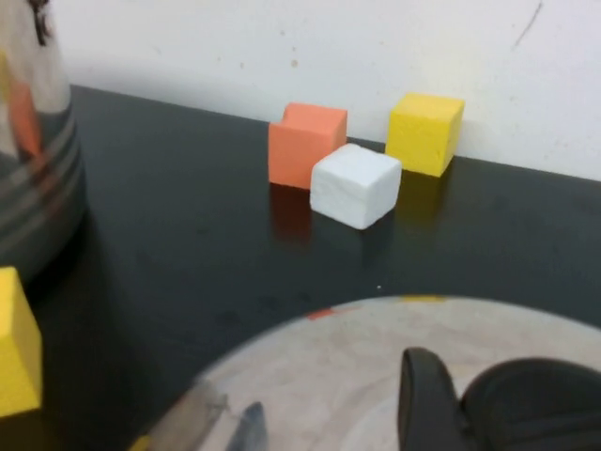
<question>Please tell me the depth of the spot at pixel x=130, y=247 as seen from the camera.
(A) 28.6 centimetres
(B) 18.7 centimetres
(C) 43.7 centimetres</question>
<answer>A</answer>
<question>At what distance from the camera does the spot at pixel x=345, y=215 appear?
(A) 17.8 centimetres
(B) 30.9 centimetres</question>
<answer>B</answer>
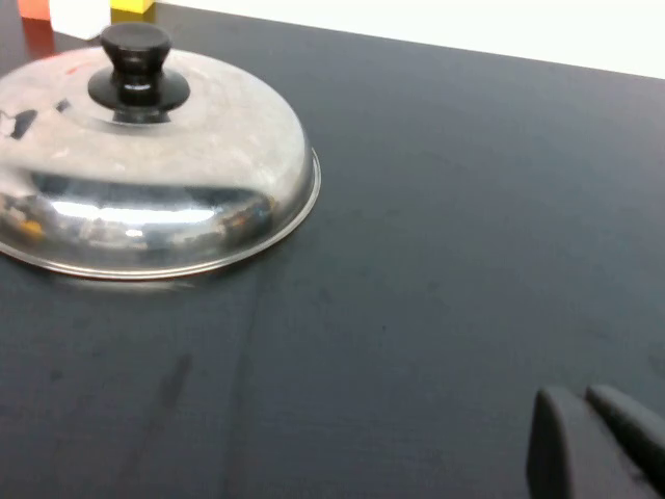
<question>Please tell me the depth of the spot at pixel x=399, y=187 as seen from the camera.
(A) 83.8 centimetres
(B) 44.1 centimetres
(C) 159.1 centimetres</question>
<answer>B</answer>
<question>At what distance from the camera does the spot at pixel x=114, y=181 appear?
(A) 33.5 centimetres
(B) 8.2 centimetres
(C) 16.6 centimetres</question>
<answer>A</answer>
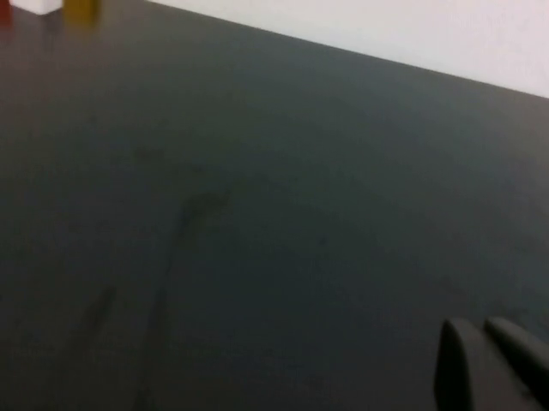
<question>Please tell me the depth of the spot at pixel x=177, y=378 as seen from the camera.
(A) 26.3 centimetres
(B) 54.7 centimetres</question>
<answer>A</answer>
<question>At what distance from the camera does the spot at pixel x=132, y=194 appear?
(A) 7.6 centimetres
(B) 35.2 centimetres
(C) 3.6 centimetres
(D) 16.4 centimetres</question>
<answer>B</answer>
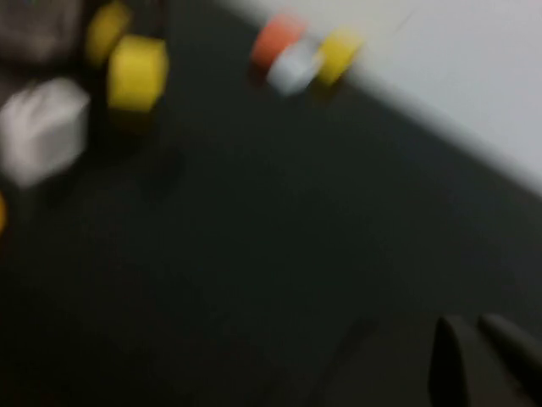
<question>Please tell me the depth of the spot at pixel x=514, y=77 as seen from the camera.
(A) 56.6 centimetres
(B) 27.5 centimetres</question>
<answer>A</answer>
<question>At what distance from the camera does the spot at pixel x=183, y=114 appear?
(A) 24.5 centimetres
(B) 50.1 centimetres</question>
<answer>B</answer>
